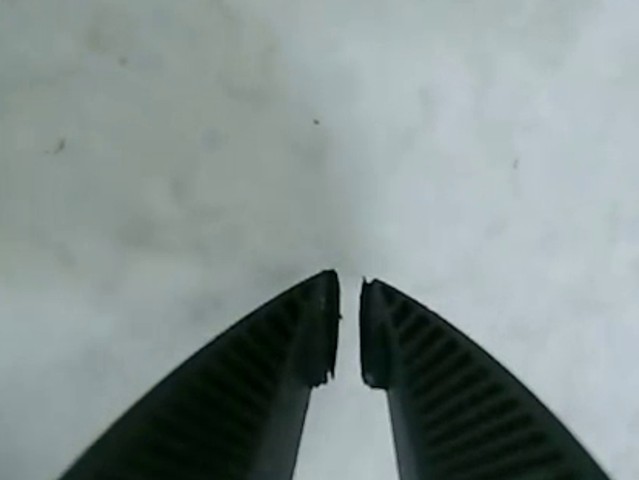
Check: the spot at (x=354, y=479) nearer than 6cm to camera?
no
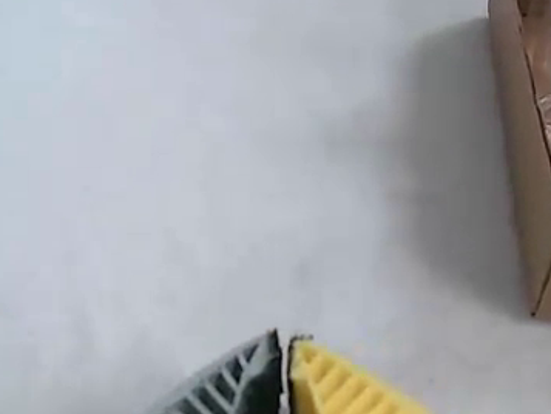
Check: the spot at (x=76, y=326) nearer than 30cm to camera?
yes
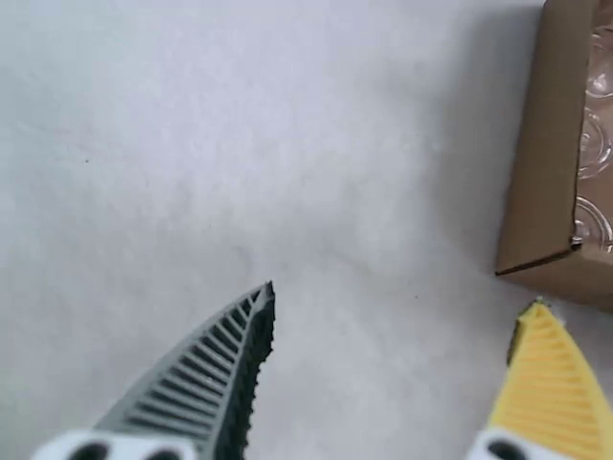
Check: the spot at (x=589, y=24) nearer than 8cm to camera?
no
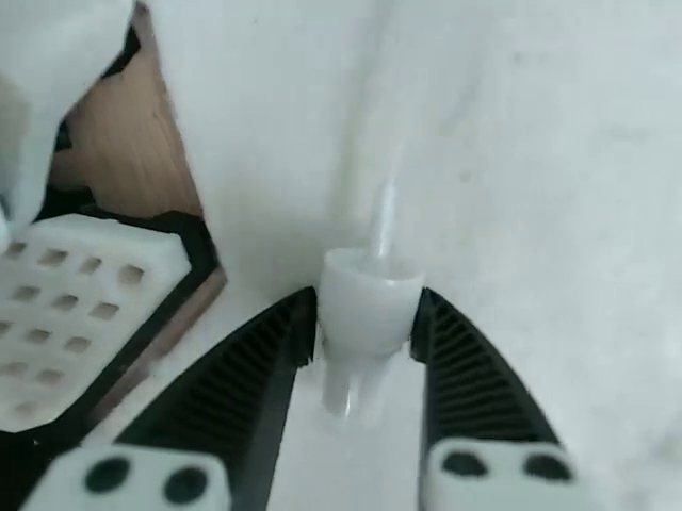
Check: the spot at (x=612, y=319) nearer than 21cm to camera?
yes
